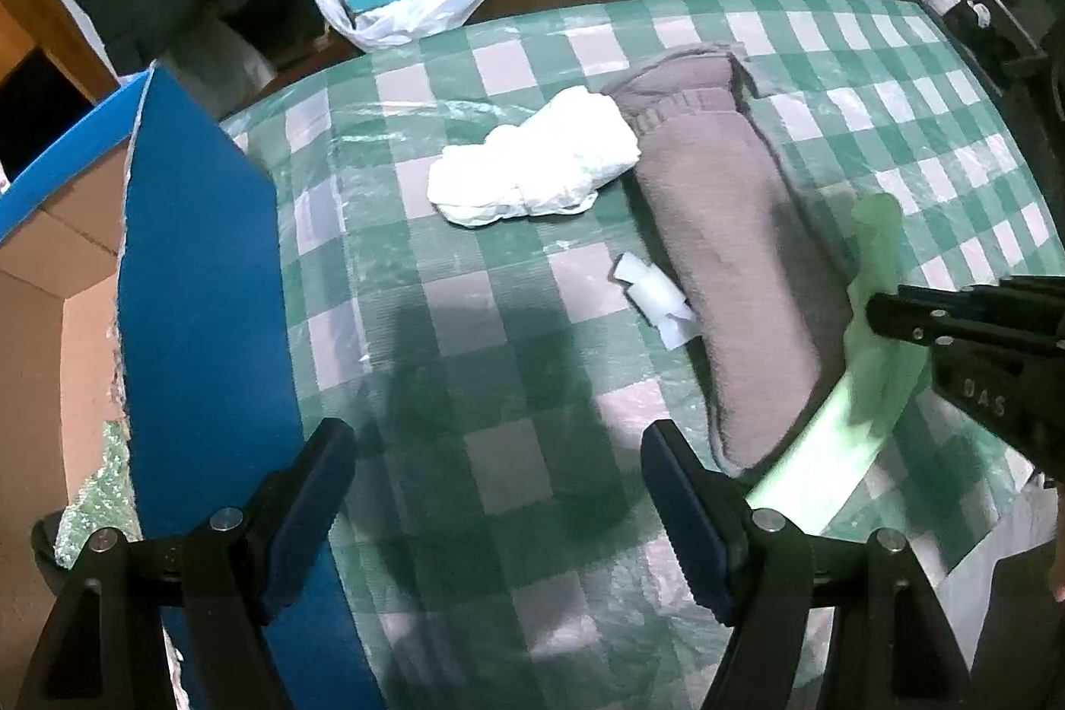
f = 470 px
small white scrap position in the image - [655, 301]
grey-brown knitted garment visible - yes
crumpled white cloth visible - yes
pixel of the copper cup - not found
